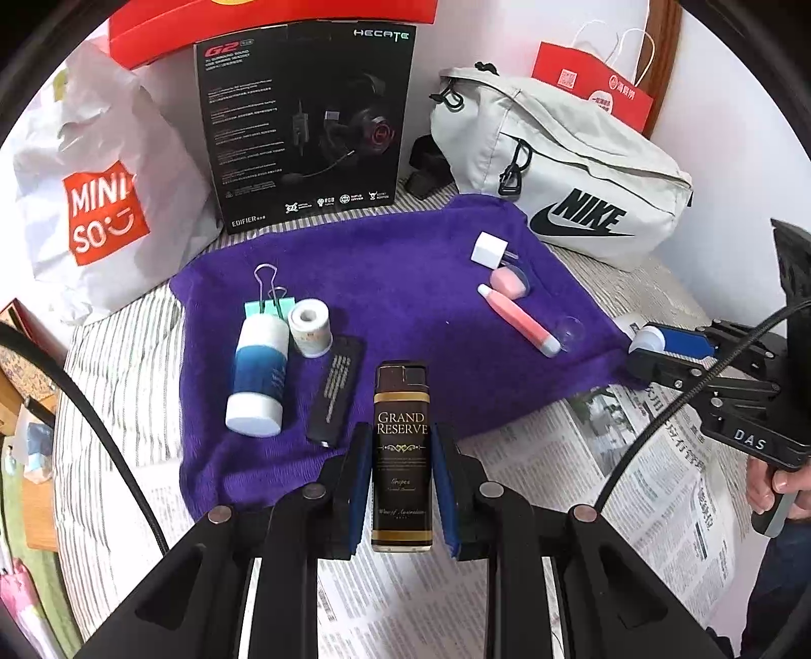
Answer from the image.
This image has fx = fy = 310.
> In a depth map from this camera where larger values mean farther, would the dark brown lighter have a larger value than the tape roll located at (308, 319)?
No.
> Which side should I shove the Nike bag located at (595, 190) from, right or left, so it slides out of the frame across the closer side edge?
Left.
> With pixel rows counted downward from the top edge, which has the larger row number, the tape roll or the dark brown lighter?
The dark brown lighter.
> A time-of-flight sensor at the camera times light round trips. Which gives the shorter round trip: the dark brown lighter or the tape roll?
The dark brown lighter.
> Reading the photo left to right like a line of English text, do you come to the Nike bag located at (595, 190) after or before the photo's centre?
After.
